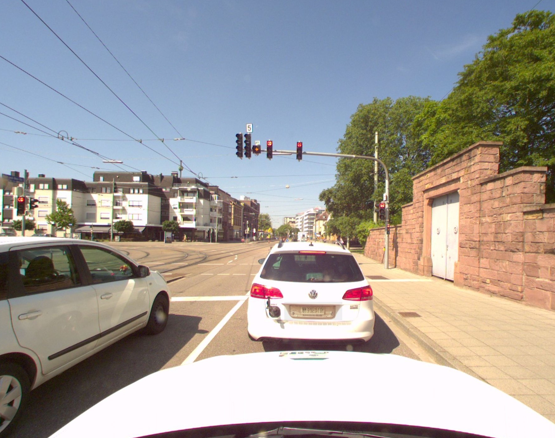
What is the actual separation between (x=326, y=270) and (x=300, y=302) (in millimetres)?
506

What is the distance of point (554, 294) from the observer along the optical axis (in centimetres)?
517

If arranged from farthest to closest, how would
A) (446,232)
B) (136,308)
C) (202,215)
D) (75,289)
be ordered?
1. (202,215)
2. (446,232)
3. (136,308)
4. (75,289)

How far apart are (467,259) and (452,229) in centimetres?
174

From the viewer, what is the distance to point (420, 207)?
38.1 feet

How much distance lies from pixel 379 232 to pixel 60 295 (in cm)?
1723

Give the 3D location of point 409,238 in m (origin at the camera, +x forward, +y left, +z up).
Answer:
(12.65, -5.70, -0.84)

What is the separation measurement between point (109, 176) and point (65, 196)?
9731mm

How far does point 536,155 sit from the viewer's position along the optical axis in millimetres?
11507

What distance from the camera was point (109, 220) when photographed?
222ft

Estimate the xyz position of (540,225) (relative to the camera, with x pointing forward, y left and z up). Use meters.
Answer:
(5.60, -5.15, -0.12)

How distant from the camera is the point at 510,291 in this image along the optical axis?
6257 millimetres

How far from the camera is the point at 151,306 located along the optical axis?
4.60 meters

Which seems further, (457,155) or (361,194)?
(361,194)

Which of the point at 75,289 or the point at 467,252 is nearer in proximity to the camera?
the point at 75,289

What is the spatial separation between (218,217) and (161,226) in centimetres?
1456

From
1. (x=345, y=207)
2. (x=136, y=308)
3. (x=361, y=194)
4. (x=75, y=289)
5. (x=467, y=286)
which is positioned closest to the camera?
(x=75, y=289)

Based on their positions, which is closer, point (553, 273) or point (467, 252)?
point (553, 273)

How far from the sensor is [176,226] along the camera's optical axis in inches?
2674

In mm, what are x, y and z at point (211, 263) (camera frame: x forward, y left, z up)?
(17434, 3631, -2511)

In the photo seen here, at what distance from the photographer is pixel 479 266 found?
7.47 metres

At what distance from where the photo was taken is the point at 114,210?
6813 cm

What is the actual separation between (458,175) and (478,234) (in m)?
2.03
